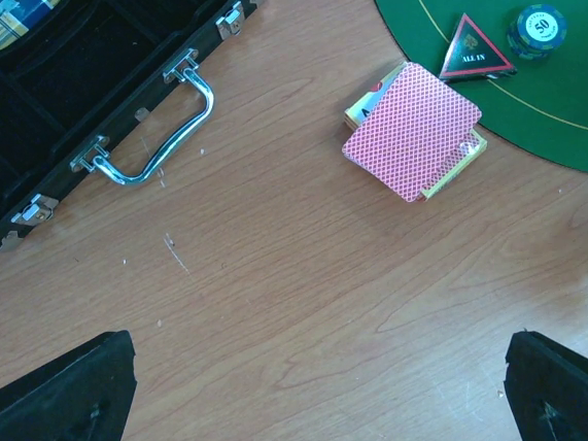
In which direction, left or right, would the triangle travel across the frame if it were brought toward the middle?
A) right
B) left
B) left
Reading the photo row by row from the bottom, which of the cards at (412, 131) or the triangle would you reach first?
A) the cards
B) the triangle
A) the cards
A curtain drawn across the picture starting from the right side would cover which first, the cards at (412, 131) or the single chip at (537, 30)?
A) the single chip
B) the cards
A) the single chip
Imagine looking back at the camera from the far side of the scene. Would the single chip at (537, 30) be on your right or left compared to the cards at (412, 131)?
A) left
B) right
A) left
